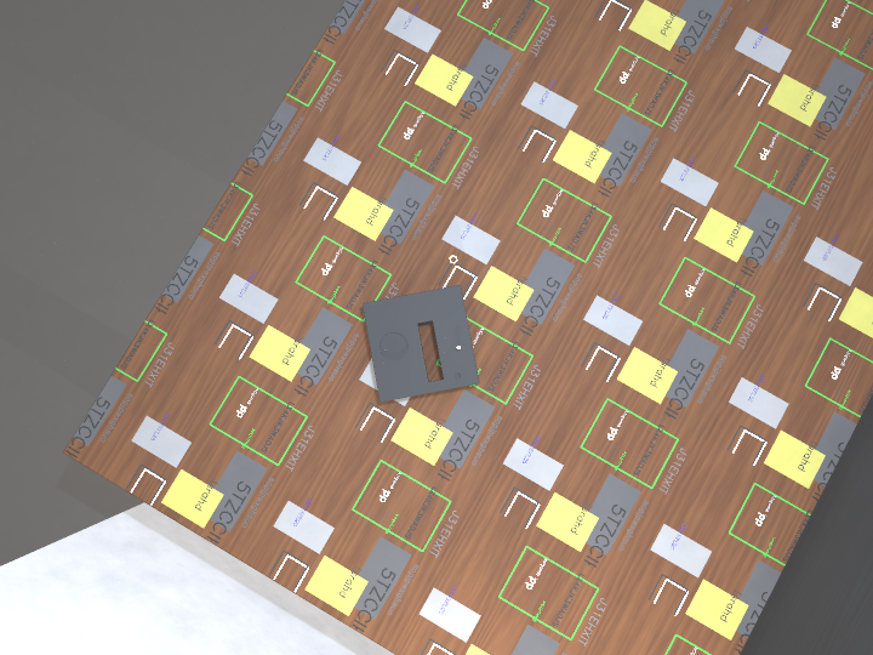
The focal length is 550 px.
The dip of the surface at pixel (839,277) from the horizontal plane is 0°.
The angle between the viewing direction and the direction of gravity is 5°.
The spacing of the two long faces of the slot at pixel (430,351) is 0.7 inches.
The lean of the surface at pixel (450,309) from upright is 90°.
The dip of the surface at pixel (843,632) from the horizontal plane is 90°.
